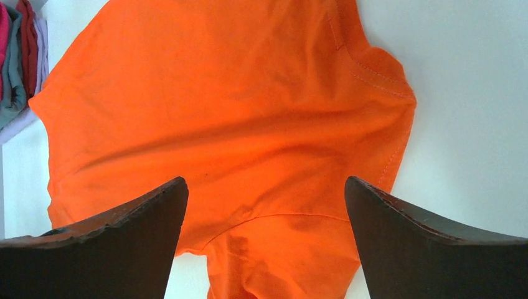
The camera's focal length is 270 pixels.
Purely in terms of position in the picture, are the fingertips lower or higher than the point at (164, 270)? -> higher
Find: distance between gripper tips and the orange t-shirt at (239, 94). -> 172mm
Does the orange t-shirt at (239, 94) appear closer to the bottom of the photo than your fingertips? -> no
